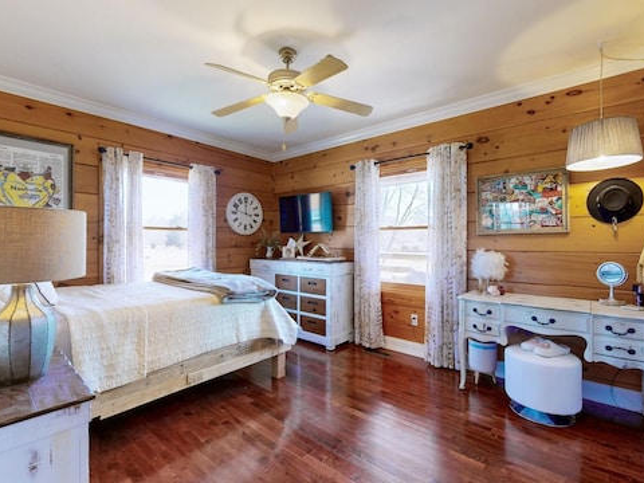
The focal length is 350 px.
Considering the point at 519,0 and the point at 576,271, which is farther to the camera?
the point at 576,271

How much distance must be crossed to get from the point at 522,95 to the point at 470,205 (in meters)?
0.99

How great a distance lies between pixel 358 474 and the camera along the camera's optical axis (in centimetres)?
181

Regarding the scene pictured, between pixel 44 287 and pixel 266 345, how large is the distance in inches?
62.2

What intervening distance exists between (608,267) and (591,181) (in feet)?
2.16

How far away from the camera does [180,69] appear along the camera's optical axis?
103 inches

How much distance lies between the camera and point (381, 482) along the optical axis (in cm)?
175

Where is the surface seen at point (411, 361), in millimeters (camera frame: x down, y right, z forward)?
(1181, 877, 3454)

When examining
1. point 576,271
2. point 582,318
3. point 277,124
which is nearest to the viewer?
point 582,318

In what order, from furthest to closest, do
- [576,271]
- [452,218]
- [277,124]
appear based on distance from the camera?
[277,124], [452,218], [576,271]

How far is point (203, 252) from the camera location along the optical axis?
4.03 m

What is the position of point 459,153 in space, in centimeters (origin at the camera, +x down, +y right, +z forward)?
(-81, 126, 323)

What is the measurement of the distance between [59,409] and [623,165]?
3371 millimetres

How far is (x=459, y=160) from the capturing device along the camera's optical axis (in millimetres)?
3222

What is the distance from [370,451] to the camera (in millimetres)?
2001

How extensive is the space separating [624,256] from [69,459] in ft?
11.0

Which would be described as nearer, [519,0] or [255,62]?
[519,0]

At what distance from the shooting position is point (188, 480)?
5.73 ft

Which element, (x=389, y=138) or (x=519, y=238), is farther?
(x=389, y=138)

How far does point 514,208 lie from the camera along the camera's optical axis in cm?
298

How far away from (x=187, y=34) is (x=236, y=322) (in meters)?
1.98

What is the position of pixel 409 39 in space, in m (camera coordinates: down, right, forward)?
(-1.28, 0.56, 2.23)

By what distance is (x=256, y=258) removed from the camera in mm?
4705
